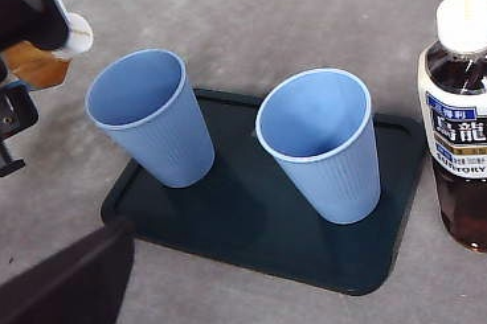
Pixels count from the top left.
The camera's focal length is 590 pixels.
Should a helper move the tray at [244, 216] left or right, as seen here, to put it in line with the gripper?
a: right b: left
=> a: right
With the bottle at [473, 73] as the goal, is the required motion of the tray at [244, 216] to the left or to the right in the image?
a: left b: right
=> b: right
To reach the tray at [244, 216], does the white cap at [467, 15] need to go left or right, judging by the image?
a: left b: right
=> a: left
With the white cap at [467, 15] as the fixed target, is the tray at [244, 216] moved down or up in the image?
a: up b: down
=> a: up
In the camera image, is the bottle up or down from the white cap at [467, 15]?
a: down b: up
=> a: down
To get to the white cap at [467, 15], which way along the depth axis does the tray at [244, 216] move, closer to the camera or farther from it?
a: farther b: closer
=> b: closer
